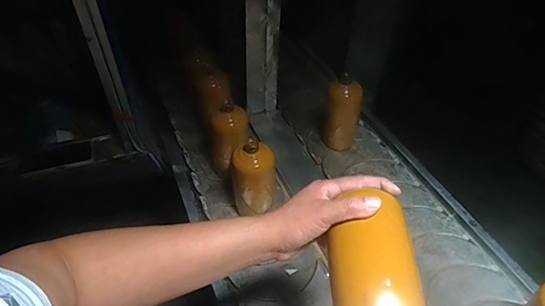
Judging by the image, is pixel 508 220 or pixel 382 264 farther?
pixel 508 220

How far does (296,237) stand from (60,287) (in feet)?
0.70

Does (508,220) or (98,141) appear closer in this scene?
(98,141)

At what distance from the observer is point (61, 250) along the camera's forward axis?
1.162ft

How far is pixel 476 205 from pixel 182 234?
1572mm

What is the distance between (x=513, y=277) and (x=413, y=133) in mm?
976

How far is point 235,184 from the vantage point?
83.6 centimetres

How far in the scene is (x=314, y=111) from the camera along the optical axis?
1160 mm

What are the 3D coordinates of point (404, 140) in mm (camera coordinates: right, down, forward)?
(546, -52, 1689)

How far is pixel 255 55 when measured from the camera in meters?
0.94

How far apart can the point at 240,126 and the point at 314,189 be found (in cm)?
42.1

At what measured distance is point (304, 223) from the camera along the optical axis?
1.322ft

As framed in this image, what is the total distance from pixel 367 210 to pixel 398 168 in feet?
1.92

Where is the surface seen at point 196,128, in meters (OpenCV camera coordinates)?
(-0.183, -0.059, 0.975)

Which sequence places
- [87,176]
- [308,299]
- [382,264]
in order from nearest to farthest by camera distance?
[382,264] < [308,299] < [87,176]

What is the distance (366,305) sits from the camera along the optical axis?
368 millimetres

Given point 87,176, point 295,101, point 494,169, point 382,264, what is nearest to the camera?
point 382,264

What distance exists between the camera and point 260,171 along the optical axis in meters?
0.75

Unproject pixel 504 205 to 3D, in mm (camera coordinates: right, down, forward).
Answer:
(920, 208, 1618)

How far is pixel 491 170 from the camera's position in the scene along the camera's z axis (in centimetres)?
161.2

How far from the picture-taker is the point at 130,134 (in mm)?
954

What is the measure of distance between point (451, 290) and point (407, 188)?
0.781 feet

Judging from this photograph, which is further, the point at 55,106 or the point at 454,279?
the point at 55,106
